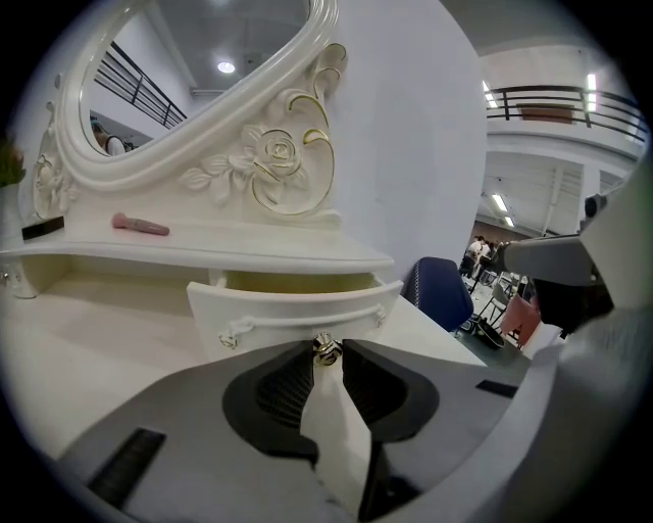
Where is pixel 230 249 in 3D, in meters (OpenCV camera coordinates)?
(-0.068, -0.008, 0.097)

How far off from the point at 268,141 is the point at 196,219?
14.5 cm

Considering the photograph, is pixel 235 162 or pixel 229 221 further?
pixel 229 221

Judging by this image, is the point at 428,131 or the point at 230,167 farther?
the point at 428,131

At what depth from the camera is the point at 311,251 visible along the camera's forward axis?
12.9 centimetres

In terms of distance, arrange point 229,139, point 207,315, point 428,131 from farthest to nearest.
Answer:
point 428,131 → point 229,139 → point 207,315

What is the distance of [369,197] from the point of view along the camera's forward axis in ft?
0.972

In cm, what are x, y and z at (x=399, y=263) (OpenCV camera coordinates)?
(20.0, 0.4, 40.2)

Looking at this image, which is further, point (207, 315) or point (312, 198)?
point (312, 198)

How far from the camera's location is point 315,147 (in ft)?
0.636

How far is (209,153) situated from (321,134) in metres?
0.158

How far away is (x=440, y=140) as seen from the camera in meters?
0.305

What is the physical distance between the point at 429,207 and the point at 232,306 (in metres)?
0.486

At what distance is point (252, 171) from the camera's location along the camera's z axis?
173 millimetres

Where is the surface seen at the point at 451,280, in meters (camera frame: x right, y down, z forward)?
(0.455, 0.069, 0.472)

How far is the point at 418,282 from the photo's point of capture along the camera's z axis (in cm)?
39.3

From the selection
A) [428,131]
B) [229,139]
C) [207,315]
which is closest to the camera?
[207,315]

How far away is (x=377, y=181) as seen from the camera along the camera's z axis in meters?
0.289

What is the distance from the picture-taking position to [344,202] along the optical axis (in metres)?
0.279

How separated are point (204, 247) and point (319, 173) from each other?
187 mm

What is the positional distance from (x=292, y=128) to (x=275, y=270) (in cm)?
20.7

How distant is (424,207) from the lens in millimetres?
368

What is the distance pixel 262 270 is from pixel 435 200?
19.08 inches
